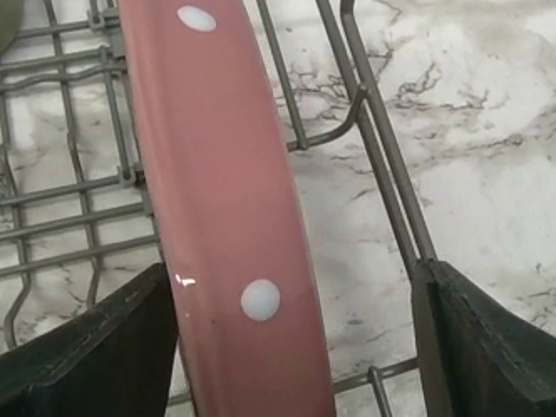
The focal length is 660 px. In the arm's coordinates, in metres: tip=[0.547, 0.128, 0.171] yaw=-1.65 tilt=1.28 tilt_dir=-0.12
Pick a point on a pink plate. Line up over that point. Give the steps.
Pink plate: at (216, 171)
Going straight down, the gripper lands at: (299, 280)
Error right in the image ≈ -0.018 m
Error up in the image ≈ 0.007 m
Image right, in the arm's axes = (cos(yaw), sin(yaw)) = (cos(-1.65), sin(-1.65)) = (-0.079, -0.997)
Image up, in the arm's axes = (-sin(yaw), cos(yaw)) = (0.997, -0.079)
Move = error right · image right + error up · image up = -0.018 · (-0.079, -0.997) + 0.007 · (0.997, -0.079) = (0.008, 0.017) m
Target = tip + move = (0.547, 0.128) + (0.008, 0.017) = (0.555, 0.145) m
Length of the move = √(0.008² + 0.017²) = 0.019 m
Lined up before the move (within 0.02 m)? 0.019 < 0.02, so yes
